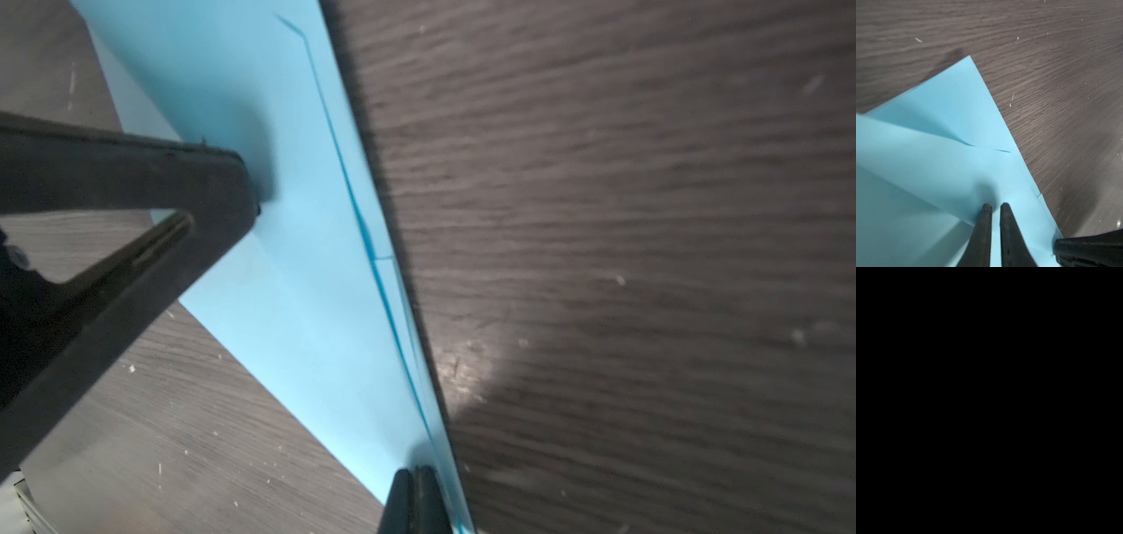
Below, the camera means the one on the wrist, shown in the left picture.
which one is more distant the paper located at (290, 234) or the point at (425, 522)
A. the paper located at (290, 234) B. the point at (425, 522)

A. the paper located at (290, 234)

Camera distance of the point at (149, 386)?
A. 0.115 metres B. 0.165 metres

B. 0.165 metres

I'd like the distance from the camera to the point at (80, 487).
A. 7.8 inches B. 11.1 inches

B. 11.1 inches

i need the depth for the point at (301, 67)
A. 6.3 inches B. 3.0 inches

B. 3.0 inches

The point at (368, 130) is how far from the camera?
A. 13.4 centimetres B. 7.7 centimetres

B. 7.7 centimetres

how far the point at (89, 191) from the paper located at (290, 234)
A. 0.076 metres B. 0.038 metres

B. 0.038 metres

